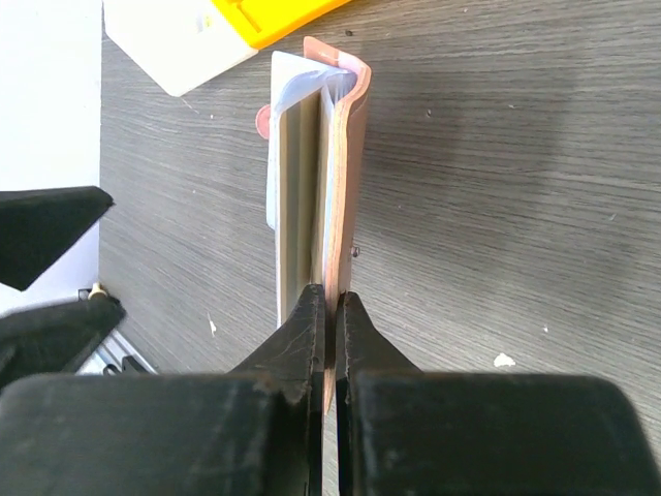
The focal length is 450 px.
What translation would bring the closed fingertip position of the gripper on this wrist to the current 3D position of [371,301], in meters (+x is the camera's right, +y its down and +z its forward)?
(0.024, 0.015, 0.121)

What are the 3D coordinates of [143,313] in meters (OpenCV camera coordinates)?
(-0.222, 0.078, 0.534)

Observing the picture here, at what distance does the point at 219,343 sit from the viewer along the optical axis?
16.05 inches

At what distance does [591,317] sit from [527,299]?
0.027 metres

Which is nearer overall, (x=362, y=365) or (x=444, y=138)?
(x=362, y=365)

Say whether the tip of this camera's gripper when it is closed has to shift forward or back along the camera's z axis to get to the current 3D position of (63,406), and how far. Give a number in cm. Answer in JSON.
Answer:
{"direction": "back", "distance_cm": 11.6}

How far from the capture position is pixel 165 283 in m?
0.481

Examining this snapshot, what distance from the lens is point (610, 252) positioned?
0.176 m

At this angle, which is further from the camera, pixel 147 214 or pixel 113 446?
pixel 147 214

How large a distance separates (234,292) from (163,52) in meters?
0.201

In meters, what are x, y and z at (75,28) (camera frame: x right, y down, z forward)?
(-0.341, -0.294, 0.603)

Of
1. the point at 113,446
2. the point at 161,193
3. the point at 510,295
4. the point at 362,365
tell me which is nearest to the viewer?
the point at 113,446

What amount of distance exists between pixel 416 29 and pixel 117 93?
440 millimetres

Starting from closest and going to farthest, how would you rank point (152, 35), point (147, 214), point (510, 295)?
1. point (510, 295)
2. point (152, 35)
3. point (147, 214)

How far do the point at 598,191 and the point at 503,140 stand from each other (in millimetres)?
48

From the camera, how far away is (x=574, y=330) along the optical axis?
0.617ft

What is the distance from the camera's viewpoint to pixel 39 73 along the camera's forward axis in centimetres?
59.1

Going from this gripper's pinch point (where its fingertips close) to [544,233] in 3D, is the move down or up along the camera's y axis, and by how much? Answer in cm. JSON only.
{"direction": "up", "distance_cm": 2.4}

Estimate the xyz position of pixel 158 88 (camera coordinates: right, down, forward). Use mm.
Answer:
(-176, -163, 460)

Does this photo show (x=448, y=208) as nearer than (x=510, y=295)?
No

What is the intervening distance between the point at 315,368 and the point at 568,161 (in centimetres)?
15.7

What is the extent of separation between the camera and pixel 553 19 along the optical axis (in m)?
0.186

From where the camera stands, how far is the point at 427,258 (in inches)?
9.44

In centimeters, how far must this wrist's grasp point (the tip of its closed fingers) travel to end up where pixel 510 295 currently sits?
10.2

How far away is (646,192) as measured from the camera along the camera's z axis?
166mm

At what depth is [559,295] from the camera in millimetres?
192
